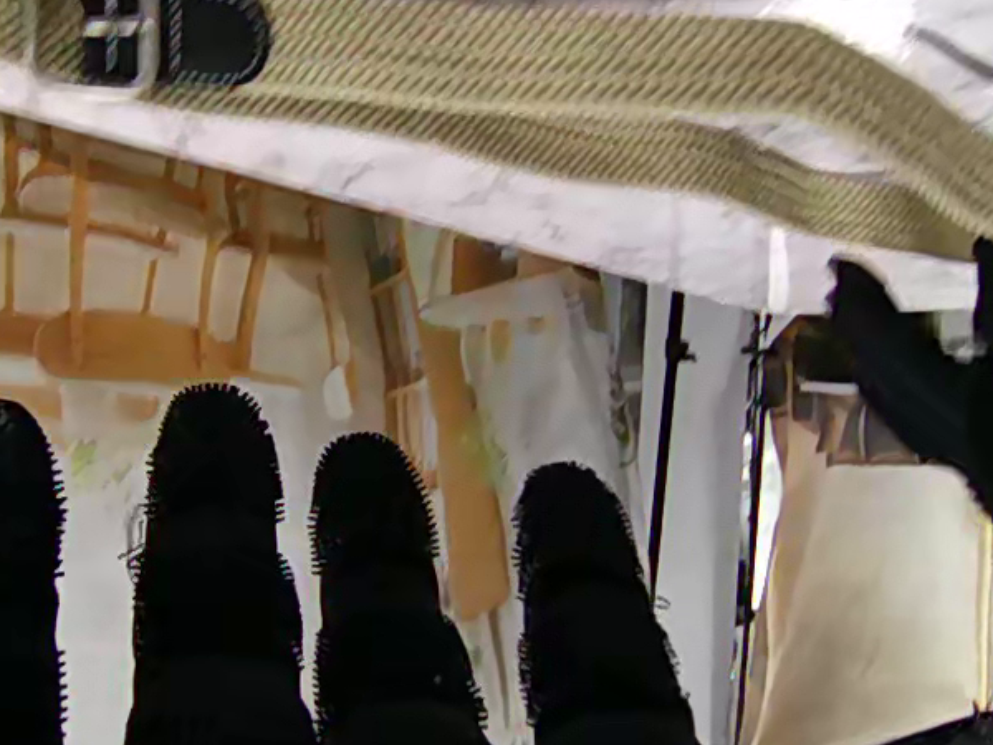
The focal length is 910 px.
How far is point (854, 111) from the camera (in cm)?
28.7
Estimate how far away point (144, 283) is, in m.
0.698
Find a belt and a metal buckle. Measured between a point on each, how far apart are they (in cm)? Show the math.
Belt: pixel (548, 88), depth ≈ 29.5 cm
Metal buckle: pixel (115, 27), depth ≈ 29.8 cm
Offset in the image plane ≈ 14.4 cm
Depth offset = 29.8 − 29.5 = 0.3 cm
Distance = √(offset in the image plane² + depth offset²) = √(14.4² + 0.3²) = 14.4 cm
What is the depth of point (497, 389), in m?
1.211
